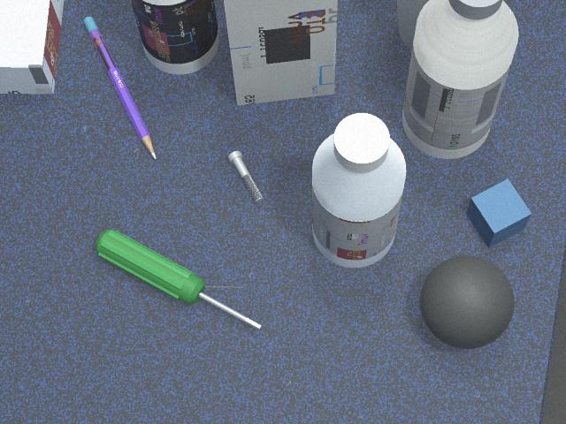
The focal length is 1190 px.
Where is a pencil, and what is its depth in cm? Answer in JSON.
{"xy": [118, 83], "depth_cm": 80.5}
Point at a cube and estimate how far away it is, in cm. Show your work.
Location: (498, 213)
Endpoints: (475, 227), (521, 198)
Apparent span = √((521 - 475)² + (227 - 198)²) = 54 px
True span ≈ 3.6 cm
Depth = focal length · true span / apparent span = 1190 · 3.6 / 54 = 79.3 cm
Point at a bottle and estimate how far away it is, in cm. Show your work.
Location: (356, 192)
Endpoints: (312, 190), (402, 190)
Apparent span = 402 - 312 = 90 px
True span ≈ 5.2 cm
Depth = focal length · true span / apparent span = 1190 · 5.2 / 90 = 68.8 cm
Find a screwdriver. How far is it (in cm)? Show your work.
Location: (157, 270)
Endpoints: (98, 238), (260, 328)
Apparent span = √((260 - 98)² + (328 - 238)²) = 185 px
True span ≈ 11.7 cm
Depth = focal length · true span / apparent span = 1190 · 11.7 / 185 = 75.3 cm
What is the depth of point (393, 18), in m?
0.826
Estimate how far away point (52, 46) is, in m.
0.804
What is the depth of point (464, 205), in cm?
77.3
